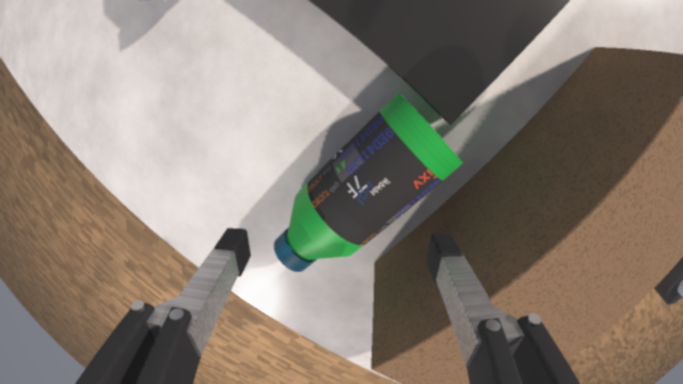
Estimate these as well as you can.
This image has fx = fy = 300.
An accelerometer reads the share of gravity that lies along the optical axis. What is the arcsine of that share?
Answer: roughly 65°
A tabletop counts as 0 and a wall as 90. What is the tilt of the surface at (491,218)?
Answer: roughly 90°
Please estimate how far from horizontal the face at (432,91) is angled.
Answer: roughly 0°
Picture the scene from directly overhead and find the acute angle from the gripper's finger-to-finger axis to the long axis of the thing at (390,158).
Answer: roughly 48°
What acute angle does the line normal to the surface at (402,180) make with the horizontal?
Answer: roughly 83°
